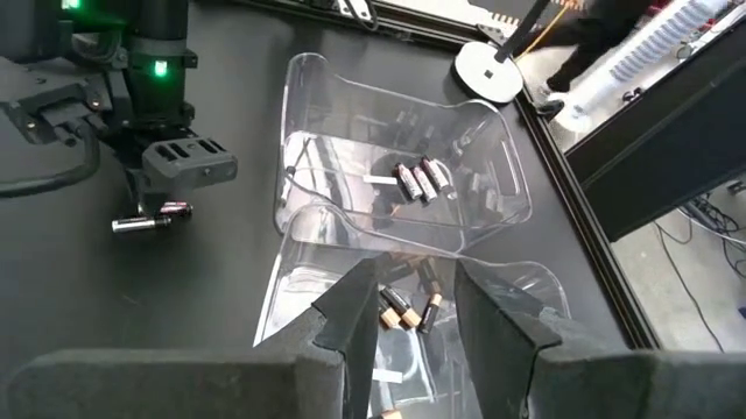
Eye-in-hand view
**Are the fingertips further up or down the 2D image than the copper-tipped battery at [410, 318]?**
up

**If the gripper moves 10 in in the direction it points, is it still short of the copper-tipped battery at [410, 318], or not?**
no

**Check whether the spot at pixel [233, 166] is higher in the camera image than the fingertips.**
yes

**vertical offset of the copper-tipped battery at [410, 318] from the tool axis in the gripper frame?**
6.6 in down

